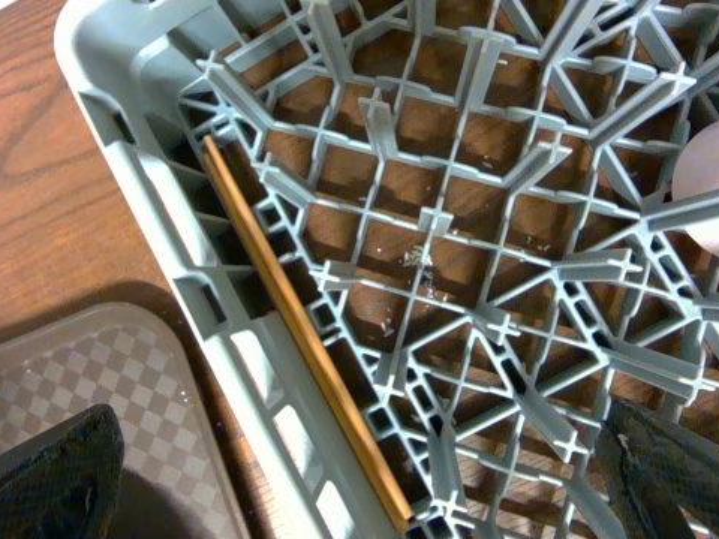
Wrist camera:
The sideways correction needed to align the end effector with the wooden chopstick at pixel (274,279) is four centimetres to the left.
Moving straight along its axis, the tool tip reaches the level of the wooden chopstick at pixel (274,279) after eighteen centimetres.
